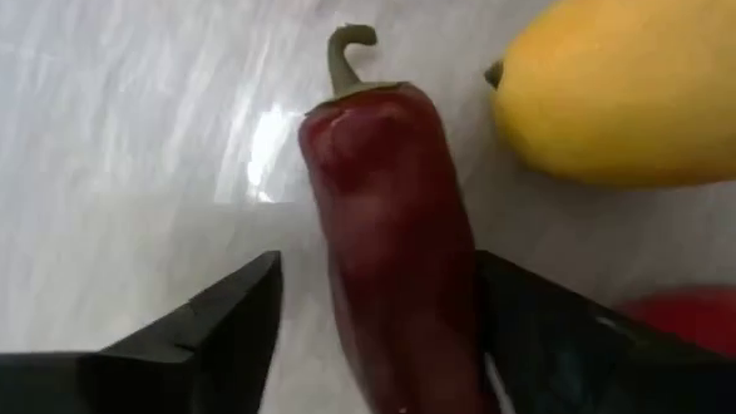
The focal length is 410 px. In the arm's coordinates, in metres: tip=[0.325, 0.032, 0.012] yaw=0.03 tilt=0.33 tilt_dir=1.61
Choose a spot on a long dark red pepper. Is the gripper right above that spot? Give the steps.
Long dark red pepper: pixel (398, 260)
Where the gripper would land: (376, 271)
Offset right in the image ≈ 0.003 m
Offset up in the image ≈ 0.006 m
Image right, in the arm's axes = (cos(yaw), sin(yaw)) = (cos(0.03), sin(0.03)) = (1.000, 0.030)
Image up, in the arm's axes = (-sin(yaw), cos(yaw)) = (-0.030, 1.000)
Move = offset right · image right + offset up · image up = 0.003 · (1.000, 0.030) + 0.006 · (-0.030, 1.000) = (0.003, 0.006) m
Target = tip + move = (0.325, 0.032) + (0.003, 0.006) = (0.328, 0.038) m
Distance to move = √(0.003² + 0.006²) = 0.007 m
Lined up (within 0.02 m)? 0.007 < 0.02, so yes
